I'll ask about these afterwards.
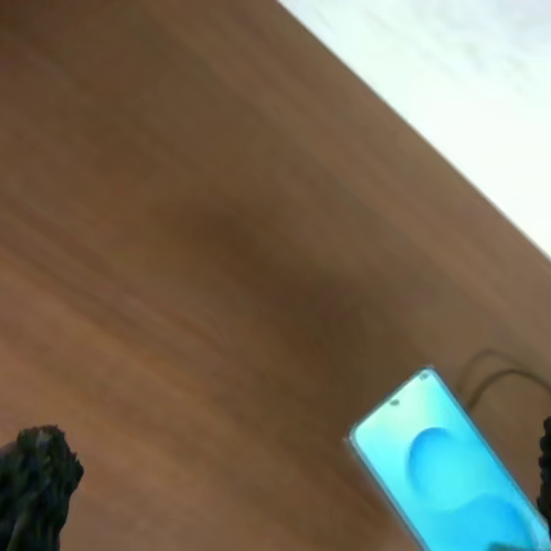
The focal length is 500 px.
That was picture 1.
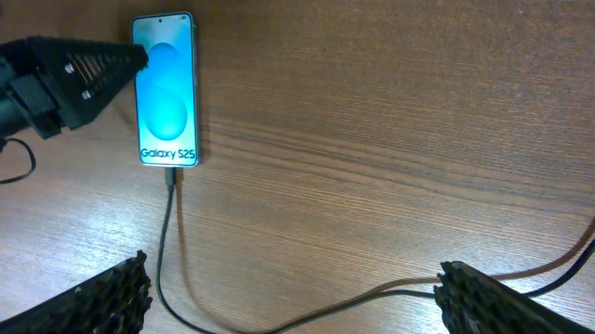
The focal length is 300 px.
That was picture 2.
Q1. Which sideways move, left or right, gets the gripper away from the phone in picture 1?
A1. Left

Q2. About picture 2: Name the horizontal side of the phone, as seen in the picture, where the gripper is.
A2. Right

